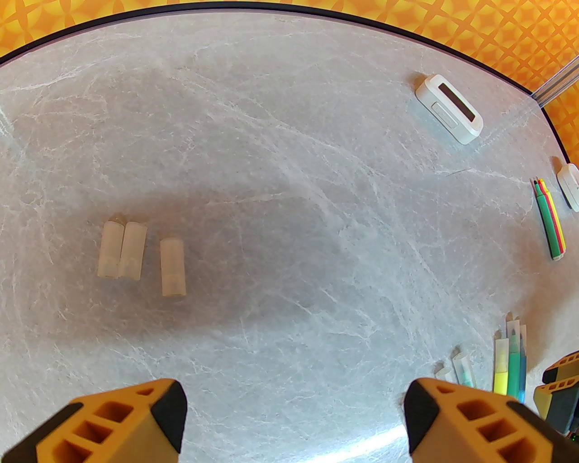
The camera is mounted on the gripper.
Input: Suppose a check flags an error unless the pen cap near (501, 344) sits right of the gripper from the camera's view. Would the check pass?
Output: Yes.
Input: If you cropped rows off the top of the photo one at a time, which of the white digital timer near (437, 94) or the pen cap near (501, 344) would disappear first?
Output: The white digital timer.
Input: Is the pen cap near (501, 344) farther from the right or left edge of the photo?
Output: Left.
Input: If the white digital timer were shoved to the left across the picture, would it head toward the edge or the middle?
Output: The middle.
